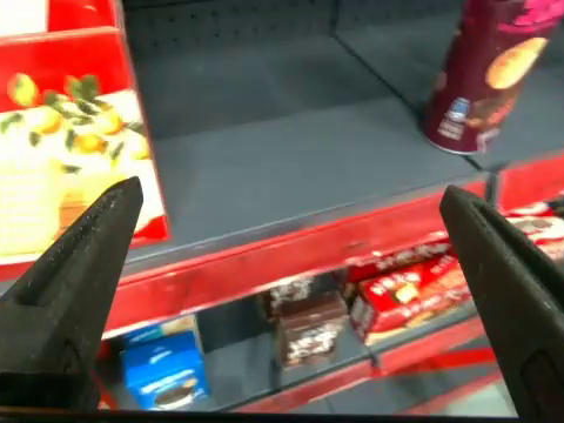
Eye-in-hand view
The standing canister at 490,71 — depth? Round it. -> 32 cm
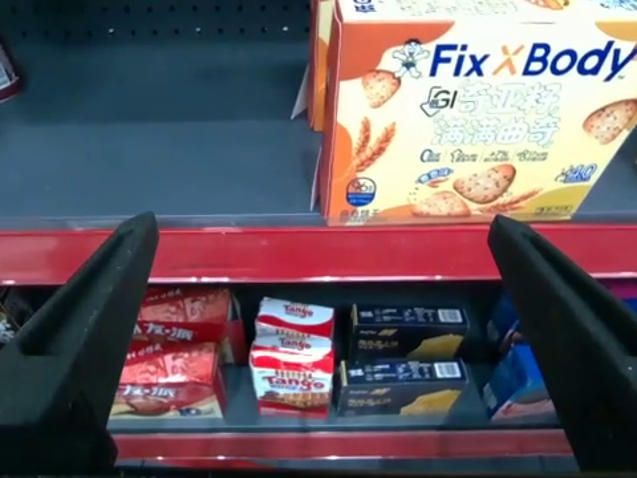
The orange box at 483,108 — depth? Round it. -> 24 cm
